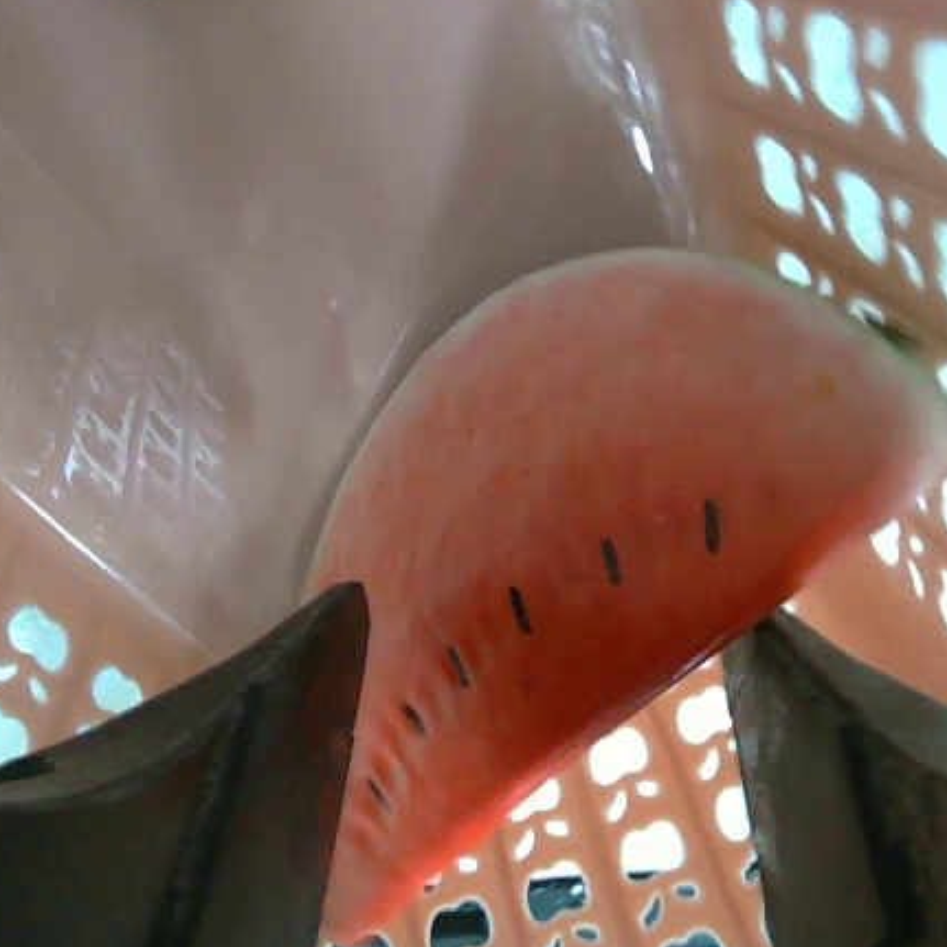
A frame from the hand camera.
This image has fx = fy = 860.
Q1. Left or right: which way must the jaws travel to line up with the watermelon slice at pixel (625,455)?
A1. right

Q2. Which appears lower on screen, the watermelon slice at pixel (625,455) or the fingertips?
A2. the fingertips

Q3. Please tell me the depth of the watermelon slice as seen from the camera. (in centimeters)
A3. 12.1

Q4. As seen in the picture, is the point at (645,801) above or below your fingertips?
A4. below

